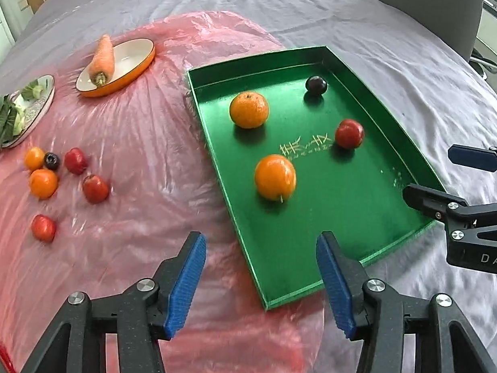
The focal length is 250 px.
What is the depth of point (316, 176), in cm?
25.6
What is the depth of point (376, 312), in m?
0.059
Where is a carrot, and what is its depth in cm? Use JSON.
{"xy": [104, 59], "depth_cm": 34.1}
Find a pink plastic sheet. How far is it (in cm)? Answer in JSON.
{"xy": [129, 159], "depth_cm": 26.3}
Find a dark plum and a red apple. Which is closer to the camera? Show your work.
Dark plum: pixel (316, 84), depth ≈ 30.7 cm
Red apple: pixel (349, 134), depth ≈ 25.6 cm
Comparison: 25.6 < 30.7
Closer: red apple
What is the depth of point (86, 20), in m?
0.563
